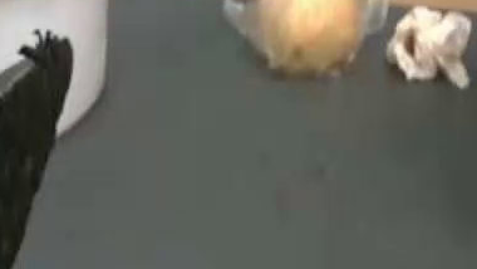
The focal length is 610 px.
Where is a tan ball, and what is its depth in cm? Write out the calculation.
Location: (311, 16)
Edges: (259, 16), (360, 16)
Apparent size = 360 - 259 = 101 px
Actual size ~ 7.6 cm
Distance from the camera = focal length * actual size / apparent size = 610 * 7.6 / 101 = 45.9 cm
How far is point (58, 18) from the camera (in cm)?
36.3
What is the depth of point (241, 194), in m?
0.357
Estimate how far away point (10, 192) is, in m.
0.098
